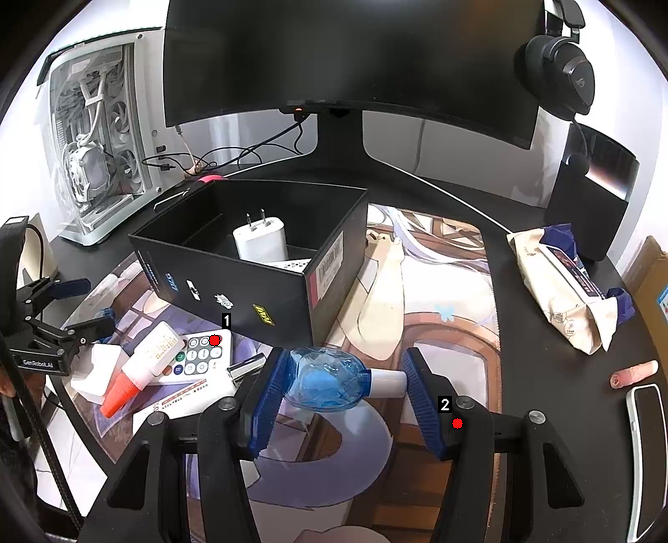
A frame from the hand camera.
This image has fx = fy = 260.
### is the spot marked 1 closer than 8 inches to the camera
yes

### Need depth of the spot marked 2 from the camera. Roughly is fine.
about 3 inches

